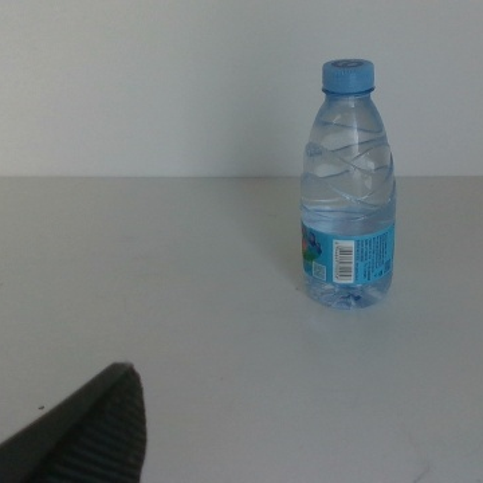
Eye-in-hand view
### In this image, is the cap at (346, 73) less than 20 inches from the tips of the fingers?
yes

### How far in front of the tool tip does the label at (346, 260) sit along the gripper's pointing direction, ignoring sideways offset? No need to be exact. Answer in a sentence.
For the fingertips to be even with the label at (346, 260), the arm must advance 26 centimeters.

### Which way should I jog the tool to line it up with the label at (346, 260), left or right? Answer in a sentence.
Compared with the jaws, the label at (346, 260) is off to the right.

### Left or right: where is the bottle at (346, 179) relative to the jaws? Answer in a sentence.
Relative to my fingers, the bottle at (346, 179) is on my right.

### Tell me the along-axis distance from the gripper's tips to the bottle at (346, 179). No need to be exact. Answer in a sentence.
Moving straight along its axis, the tool tip reaches the level of the bottle at (346, 179) after 26 centimeters.

